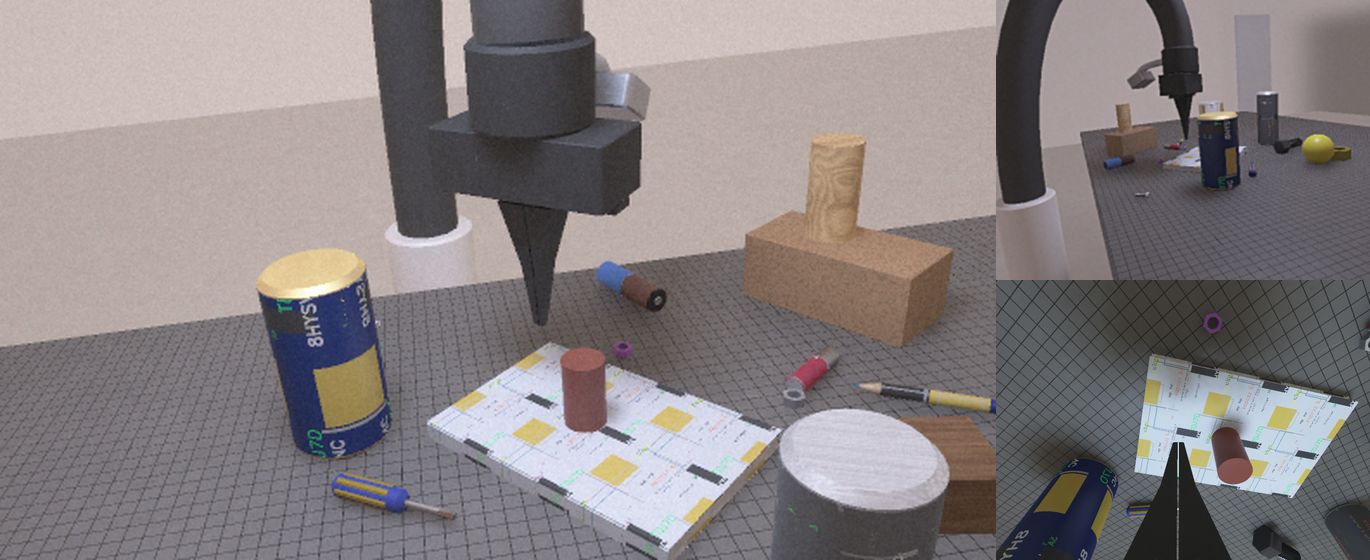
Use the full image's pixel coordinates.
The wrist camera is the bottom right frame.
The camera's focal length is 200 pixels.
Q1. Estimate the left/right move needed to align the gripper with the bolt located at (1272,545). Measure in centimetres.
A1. Right: 11.6 centimetres

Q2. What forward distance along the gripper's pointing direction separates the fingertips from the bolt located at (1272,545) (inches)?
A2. 1.1 inches

